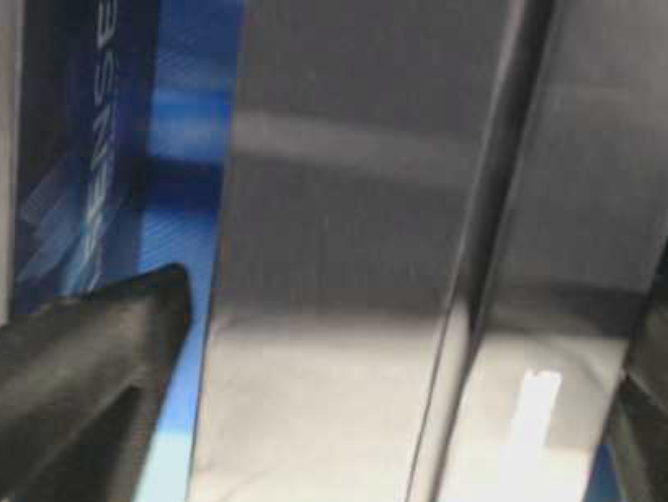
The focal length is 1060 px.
est. distance the surface at x=415, y=177 to the dark box at pixel x=360, y=252 (cm) = 1.2
camera-to-dark box at pixel x=360, y=252 distance (cm) = 13.0
distance from the surface at x=547, y=151 to the surface at x=62, y=210 (cm) = 7.4
the surface at x=314, y=285 depth (cm) = 13.2
camera-nearest of the surface at x=62, y=210 and the surface at x=415, y=177 = surface at x=415, y=177
the surface at x=492, y=396 depth (from camera) (cm) = 13.8
the surface at x=358, y=354 z-depth (cm) = 13.6
